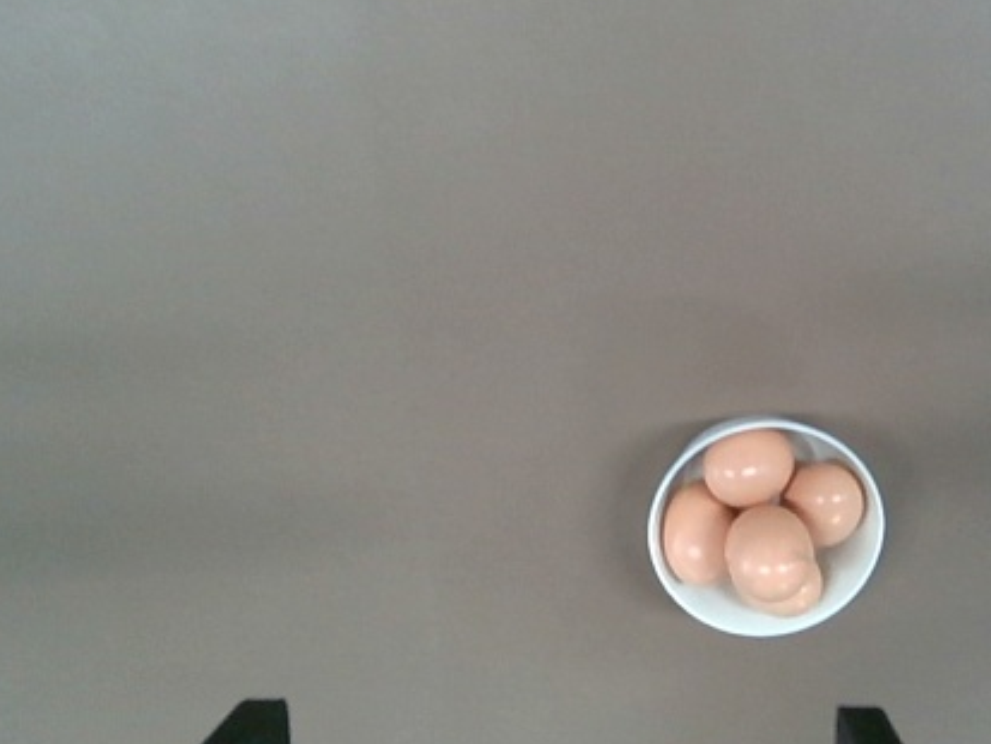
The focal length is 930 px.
Are the fingertips left or right of the orange-brown egg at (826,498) from this viewpoint? -> Left.
Which way must the bowl at (848,565) move to be centred horizontally in the photo, right or left? -> Left.
Quick check: if the gripper pushes 500 mm straight ahead, do the fingertips stop short of the orange-brown egg? -> No.
